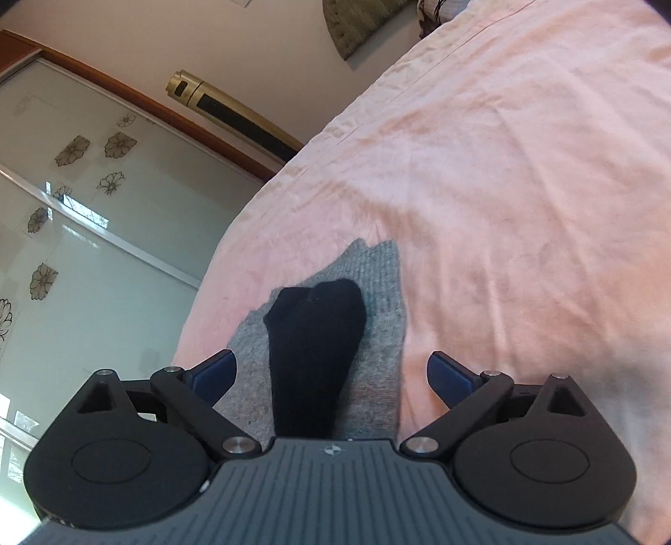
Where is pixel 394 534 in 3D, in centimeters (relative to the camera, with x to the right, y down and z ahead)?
(0.9, 3.6, 3.3)

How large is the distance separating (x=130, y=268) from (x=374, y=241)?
3.315ft

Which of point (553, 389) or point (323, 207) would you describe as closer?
point (553, 389)

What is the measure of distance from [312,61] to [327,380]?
4.290ft

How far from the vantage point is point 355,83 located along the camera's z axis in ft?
3.682

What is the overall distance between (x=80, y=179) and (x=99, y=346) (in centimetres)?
69.2

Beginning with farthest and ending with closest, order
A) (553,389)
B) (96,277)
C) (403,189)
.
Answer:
1. (96,277)
2. (403,189)
3. (553,389)

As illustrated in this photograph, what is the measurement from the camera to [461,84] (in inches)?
8.97

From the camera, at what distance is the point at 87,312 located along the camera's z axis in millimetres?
776

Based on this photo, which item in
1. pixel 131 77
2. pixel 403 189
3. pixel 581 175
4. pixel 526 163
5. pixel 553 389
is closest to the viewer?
pixel 553 389

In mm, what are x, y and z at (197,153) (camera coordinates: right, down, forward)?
(-672, -644, 1377)

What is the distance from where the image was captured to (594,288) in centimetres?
8.8

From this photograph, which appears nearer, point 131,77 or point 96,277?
point 96,277

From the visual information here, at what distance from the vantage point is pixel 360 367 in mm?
180

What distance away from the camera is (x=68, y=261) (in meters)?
0.775

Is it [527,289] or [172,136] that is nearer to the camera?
[527,289]

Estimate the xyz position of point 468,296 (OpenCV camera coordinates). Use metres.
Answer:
(0.067, 0.007, 0.142)

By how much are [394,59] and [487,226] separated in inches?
48.42

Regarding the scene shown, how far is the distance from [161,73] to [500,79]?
1571mm

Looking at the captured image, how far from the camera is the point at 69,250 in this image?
31.03 inches

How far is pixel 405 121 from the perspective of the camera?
288 millimetres

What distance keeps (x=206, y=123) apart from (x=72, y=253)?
92.5 cm

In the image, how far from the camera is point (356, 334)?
0.193 metres
